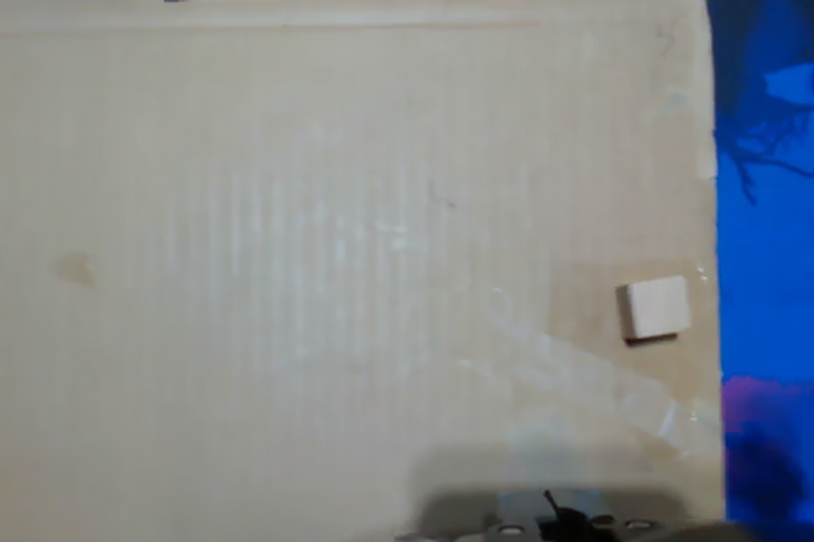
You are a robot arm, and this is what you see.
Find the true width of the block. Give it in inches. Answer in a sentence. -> Width-wise, the block comes in at 0.9 inches.
